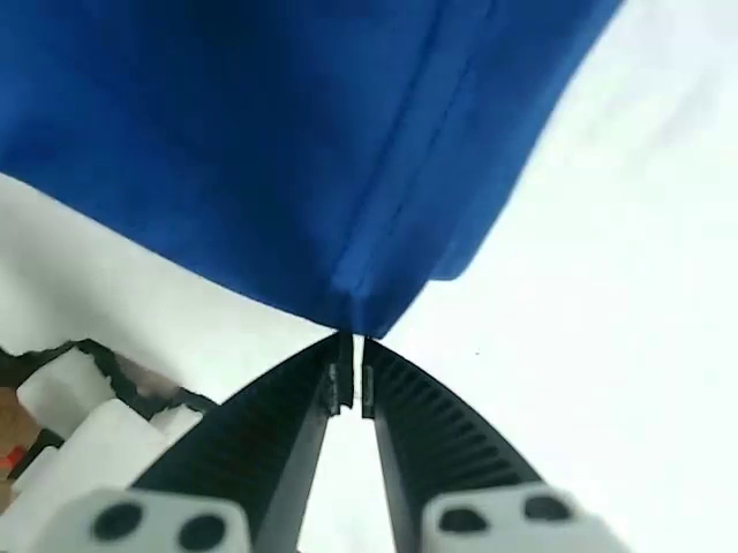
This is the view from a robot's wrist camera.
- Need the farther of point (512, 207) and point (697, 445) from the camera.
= point (697, 445)
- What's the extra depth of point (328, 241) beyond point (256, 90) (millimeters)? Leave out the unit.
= 22
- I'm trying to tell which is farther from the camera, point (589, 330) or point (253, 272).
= point (253, 272)
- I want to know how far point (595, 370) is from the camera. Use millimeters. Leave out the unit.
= 143
